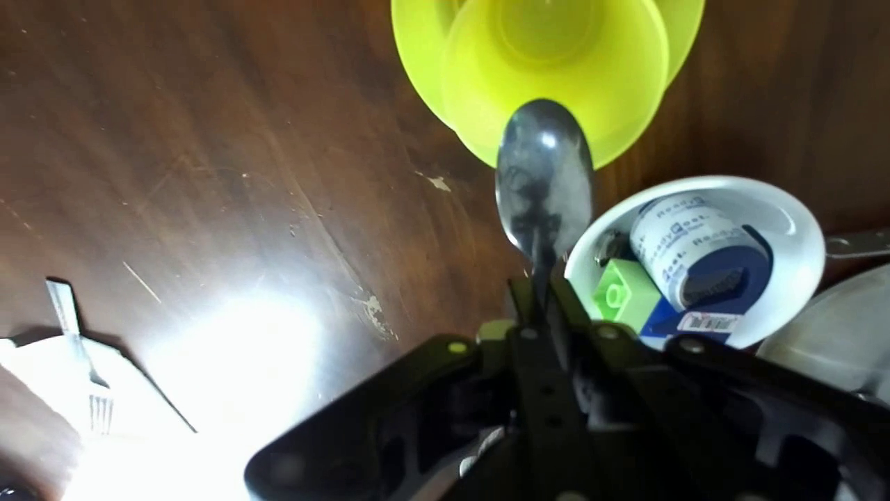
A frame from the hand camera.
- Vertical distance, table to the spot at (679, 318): 0.08 m
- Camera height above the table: 0.27 m
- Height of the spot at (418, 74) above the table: 0.04 m
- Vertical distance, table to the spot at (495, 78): 0.02 m
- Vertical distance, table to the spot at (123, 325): 0.00 m
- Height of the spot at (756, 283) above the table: 0.07 m
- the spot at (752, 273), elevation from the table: 0.07 m
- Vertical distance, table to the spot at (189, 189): 0.00 m
